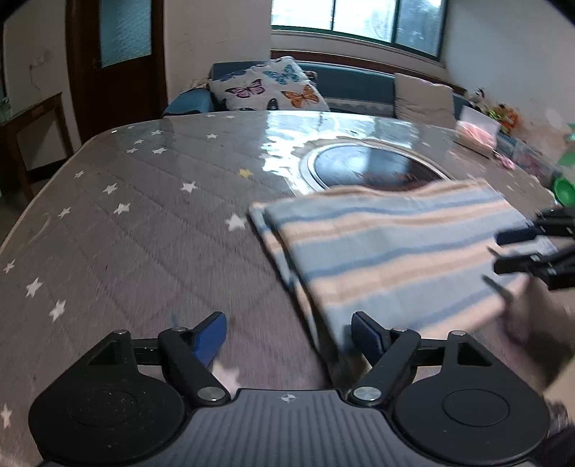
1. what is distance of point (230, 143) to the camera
42.2 centimetres
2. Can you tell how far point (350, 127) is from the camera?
53.2 centimetres
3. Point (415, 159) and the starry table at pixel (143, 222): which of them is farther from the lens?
point (415, 159)
